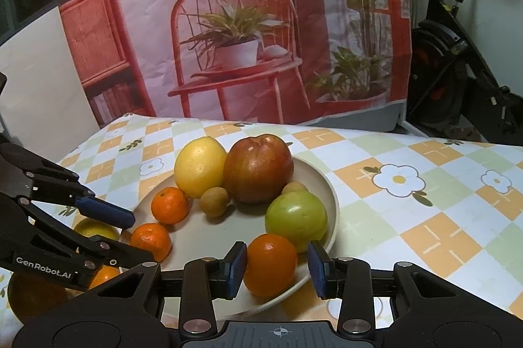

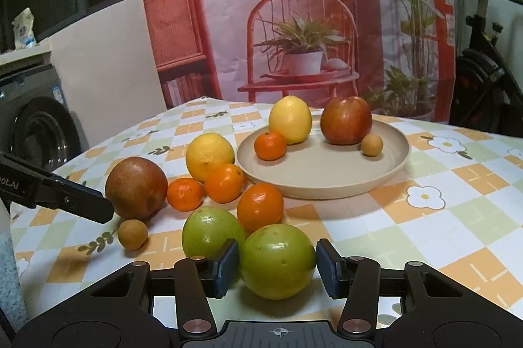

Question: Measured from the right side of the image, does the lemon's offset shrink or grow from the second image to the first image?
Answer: grow

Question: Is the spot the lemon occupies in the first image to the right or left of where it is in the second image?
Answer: left

